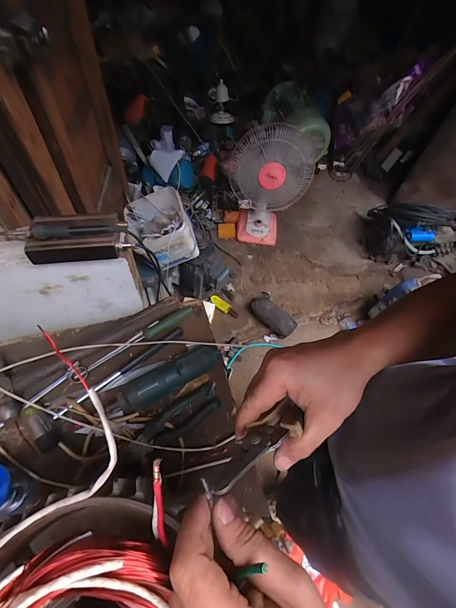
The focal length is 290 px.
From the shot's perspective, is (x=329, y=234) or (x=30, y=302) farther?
(x=329, y=234)

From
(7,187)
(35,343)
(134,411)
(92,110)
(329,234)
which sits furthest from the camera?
(329,234)

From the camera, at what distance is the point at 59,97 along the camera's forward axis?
79.8cm

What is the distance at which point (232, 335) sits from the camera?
1453mm

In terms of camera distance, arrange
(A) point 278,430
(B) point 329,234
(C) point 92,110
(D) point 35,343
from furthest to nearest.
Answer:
(B) point 329,234 → (C) point 92,110 → (D) point 35,343 → (A) point 278,430

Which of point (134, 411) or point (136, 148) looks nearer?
point (134, 411)

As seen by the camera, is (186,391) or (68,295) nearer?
(186,391)

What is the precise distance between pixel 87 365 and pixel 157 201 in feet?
2.619

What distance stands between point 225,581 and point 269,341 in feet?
4.479

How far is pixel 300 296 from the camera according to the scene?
157.2 centimetres

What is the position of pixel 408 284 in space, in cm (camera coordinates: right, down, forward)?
(76.9, -8.5, 125.2)

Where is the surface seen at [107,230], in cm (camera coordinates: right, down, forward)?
(-20.5, -12.5, 49.5)

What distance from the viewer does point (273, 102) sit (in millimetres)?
2160

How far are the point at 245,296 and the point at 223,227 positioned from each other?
1.648ft

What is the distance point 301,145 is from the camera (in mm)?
1386

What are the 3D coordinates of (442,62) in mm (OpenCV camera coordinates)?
(973, -1099, 1347)

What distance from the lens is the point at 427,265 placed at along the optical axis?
66.14 inches

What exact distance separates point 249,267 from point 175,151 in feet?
2.567

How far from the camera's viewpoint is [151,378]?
19.38 inches

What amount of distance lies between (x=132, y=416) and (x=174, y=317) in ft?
0.633

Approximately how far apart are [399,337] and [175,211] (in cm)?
104.1

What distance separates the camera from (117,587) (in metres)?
0.190

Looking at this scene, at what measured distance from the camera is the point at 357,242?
1.719 meters
